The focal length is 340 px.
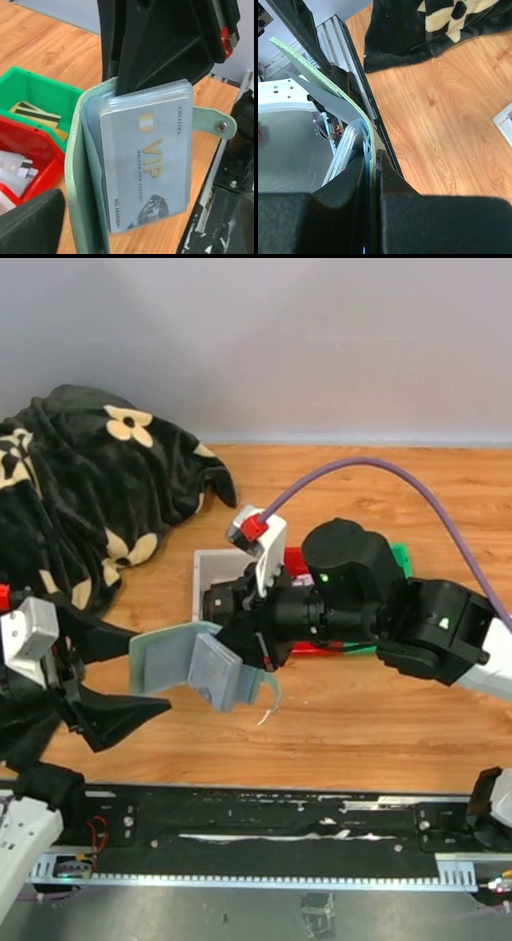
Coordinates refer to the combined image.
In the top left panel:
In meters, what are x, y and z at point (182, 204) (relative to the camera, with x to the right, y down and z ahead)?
(0.037, 0.053, 0.226)

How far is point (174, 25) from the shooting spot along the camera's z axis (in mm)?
198

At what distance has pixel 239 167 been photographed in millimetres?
632

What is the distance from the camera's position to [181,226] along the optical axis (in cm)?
53.4

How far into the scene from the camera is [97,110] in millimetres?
183

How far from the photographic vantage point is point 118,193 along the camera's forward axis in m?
0.203

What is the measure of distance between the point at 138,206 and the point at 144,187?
1.4 centimetres

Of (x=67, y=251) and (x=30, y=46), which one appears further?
(x=30, y=46)

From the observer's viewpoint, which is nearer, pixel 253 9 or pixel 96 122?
pixel 96 122

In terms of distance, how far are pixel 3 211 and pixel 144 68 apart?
357 millimetres

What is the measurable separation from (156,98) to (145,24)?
0.131ft

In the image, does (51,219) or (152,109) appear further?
(152,109)

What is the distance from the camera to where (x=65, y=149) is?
0.560 meters

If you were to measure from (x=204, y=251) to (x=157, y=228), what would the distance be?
8.1 cm

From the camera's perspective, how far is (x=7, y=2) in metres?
0.974

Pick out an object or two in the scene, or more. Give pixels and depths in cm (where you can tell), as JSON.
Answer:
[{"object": "card holder", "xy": [84, 199]}, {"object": "silvery card", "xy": [145, 159], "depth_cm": 20.0}]

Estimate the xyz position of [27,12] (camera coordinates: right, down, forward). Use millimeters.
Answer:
(-263, -302, 948)

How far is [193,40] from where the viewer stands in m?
0.202
